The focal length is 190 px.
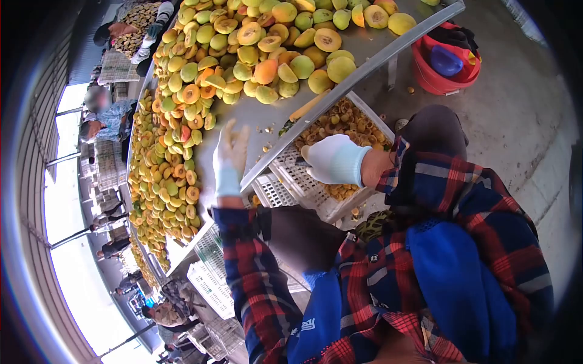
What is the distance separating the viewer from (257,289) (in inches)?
11.23

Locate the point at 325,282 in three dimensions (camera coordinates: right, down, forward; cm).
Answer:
(4.1, 15.7, 27.6)

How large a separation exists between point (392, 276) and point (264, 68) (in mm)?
436

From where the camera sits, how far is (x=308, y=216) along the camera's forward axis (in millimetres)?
500

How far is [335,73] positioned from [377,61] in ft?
0.287

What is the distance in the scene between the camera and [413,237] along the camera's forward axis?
214 mm

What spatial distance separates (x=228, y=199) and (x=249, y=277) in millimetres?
149

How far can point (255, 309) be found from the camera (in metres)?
0.246

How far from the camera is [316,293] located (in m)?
0.268

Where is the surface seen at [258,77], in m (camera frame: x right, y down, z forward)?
(-0.093, -0.247, 0.360)

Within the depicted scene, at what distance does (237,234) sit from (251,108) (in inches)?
13.31

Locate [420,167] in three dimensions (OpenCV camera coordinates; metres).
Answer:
(0.162, -0.026, 0.212)

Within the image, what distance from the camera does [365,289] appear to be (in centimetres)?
18.9

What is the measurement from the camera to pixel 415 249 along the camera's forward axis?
0.192 meters

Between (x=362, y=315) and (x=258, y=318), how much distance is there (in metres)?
0.162

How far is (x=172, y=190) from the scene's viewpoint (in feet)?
2.164

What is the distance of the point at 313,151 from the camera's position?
1.060 feet

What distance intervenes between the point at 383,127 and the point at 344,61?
22.2 cm

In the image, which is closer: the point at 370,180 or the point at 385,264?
the point at 385,264
